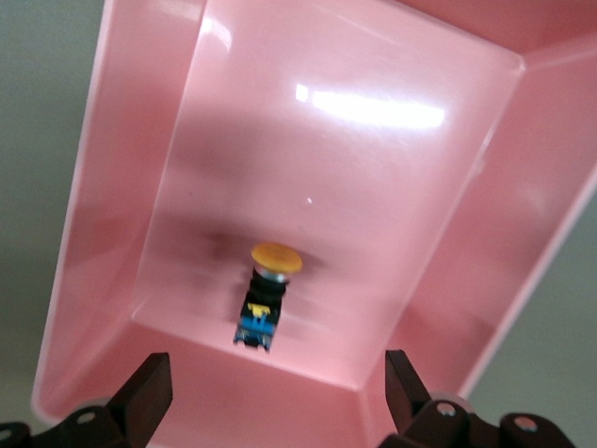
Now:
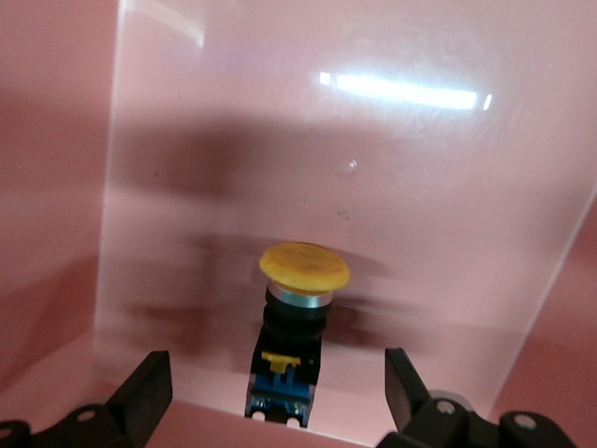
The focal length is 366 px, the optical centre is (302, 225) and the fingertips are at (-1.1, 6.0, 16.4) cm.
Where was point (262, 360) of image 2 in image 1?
[247, 308]
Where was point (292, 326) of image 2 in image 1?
[266, 291]
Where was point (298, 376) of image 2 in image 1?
[267, 319]
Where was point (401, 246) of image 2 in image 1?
[332, 249]
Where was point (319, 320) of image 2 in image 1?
[282, 289]
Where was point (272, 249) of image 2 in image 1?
[259, 245]
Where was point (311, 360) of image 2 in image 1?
[275, 311]
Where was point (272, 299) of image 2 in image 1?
[256, 275]
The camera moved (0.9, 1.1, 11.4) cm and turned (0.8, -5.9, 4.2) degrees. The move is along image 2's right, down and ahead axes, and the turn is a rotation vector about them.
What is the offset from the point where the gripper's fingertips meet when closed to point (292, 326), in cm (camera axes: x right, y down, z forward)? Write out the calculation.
Same point in image 1: (266, 291)
Lens distortion: small
Corrected for the turn = (266, 291) rotated by (-0.8, 5.9, -4.2) degrees = (309, 297)
Disparity in y = 297 - 326 = -29 px
Pixels from centre = 297 - 225 = 72 px
Depth = (focal length * move down - pixels from centre * move ahead) / disparity = (366 * 1.1 - 72 * 11.4) / (-29) = (402.6 - 820.8) / (-29) = -418.2 / (-29) = 14.4 cm
Right of the camera = (x - centre x) * depth / focal length = (292 - 302) * 14.4 / 366 = -0.4 cm
Down from the camera = (y - centre y) * depth / focal length = (326 - 225) * 14.4 / 366 = 4.0 cm
From the fingertips = (right, down, depth) - fingertips = (-0.4, 4.0, 14.4) - (-1.1, 6.0, 16.4) = (0.7, -2.0, -2.0) cm
Between the fingers? no
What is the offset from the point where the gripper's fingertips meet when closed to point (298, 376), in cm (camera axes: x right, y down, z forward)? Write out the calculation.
Same point in image 1: (267, 319)
Lens distortion: small
Corrected for the turn = (267, 319) rotated by (-0.8, 5.9, -4.2) degrees = (312, 325)
Disparity in y = 325 - 376 = -51 px
Pixels from centre = 325 - 225 = 100 px
Depth = (focal length * move down - pixels from centre * move ahead) / disparity = (366 * 1.1 - 100 * 11.4) / (-51) = (402.6 - 1140) / (-51) = -737.4 / (-51) = 14.5 cm
Right of the camera = (x - centre x) * depth / focal length = (298 - 302) * 14.5 / 366 = -0.2 cm
Down from the camera = (y - centre y) * depth / focal length = (376 - 225) * 14.5 / 366 = 6.0 cm
From the fingertips = (right, down, depth) - fingertips = (-0.2, 6.0, 14.5) - (-1.1, 6.0, 16.4) = (0.9, 0.0, -1.9) cm
Between the fingers? yes
